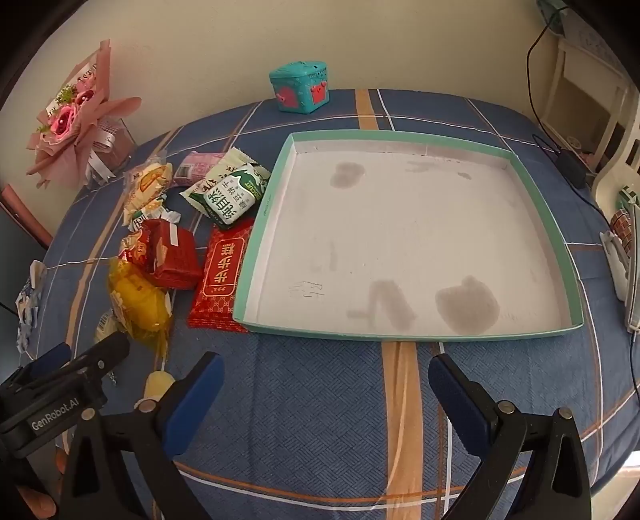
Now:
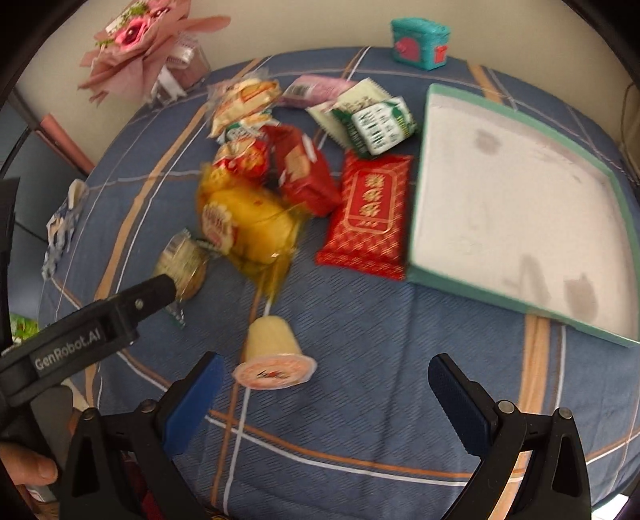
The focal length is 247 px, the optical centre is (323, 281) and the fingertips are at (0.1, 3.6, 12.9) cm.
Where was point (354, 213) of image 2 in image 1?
[210, 281]
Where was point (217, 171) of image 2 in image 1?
[121, 262]
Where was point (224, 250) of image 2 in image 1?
[124, 326]
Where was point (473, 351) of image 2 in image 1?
[319, 386]
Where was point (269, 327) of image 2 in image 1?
[156, 382]
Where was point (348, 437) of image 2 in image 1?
[226, 462]
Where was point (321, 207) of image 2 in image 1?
[183, 283]
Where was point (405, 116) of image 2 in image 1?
[255, 179]
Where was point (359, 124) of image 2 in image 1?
[209, 202]
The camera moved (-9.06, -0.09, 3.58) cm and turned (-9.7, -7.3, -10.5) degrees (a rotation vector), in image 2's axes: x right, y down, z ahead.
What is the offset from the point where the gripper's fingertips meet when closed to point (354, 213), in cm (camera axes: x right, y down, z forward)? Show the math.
Same point in image 1: (210, 281)
Lens distortion: too large to triangulate
Depth by eye ~ 17.0 cm
Right of the camera ~ 2.2 cm
Down from the camera ~ -4.9 cm
From the fingertips = (right, down, depth) - fingertips = (2.2, -4.9, 17.0) - (0.1, 3.6, 12.9) = (2.1, -8.5, 4.1) cm
Between the fingers? no
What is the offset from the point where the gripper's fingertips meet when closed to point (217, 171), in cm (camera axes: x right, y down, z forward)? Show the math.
Same point in image 1: (121, 262)
Lens distortion: too large to triangulate
Depth by eye ~ 17.4 cm
Right of the camera ~ -8.7 cm
Down from the camera ~ -9.0 cm
From the fingertips = (right, down, depth) - fingertips = (-8.7, -9.0, 17.4) - (0.1, 3.6, 12.9) = (-8.8, -12.6, 4.5) cm
Between the fingers? no
